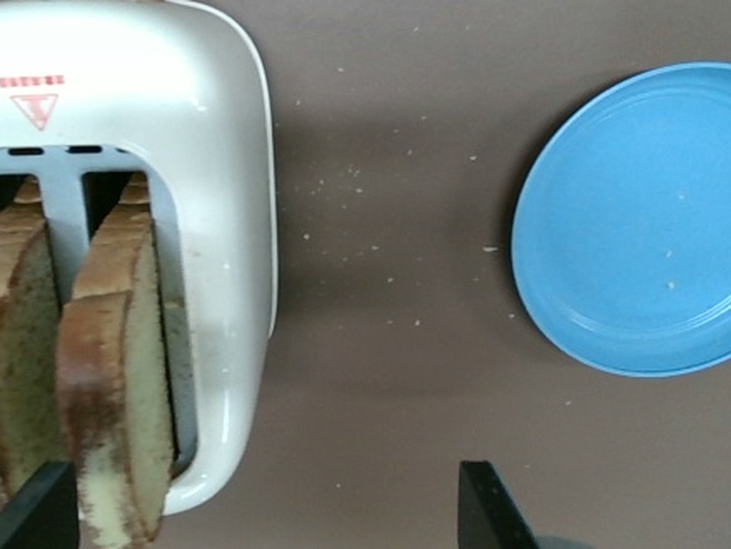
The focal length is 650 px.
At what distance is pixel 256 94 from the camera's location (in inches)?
12.66

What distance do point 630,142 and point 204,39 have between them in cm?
27.0

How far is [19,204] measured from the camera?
24.3 cm

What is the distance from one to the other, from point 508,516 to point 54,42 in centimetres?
20.1

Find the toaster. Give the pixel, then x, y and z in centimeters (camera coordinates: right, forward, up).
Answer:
[197,157], at (-6.1, 22.7, 4.2)

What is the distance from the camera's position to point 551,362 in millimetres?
457

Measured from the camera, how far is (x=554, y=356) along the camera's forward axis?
1.491 ft

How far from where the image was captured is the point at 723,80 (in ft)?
1.246

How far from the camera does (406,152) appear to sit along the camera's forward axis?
0.394m

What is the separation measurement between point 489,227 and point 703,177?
132 mm

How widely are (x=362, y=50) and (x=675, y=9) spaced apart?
0.593ft

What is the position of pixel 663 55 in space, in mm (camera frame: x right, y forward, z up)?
(174, 386, 129)

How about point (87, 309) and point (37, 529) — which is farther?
point (87, 309)

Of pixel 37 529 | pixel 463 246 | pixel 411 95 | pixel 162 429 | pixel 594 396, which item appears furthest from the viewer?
pixel 594 396

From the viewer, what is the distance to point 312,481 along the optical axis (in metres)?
0.479

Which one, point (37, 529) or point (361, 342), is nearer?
point (37, 529)

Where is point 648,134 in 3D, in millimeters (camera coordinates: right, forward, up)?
(169, 396, 84)

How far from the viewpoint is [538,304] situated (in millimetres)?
418
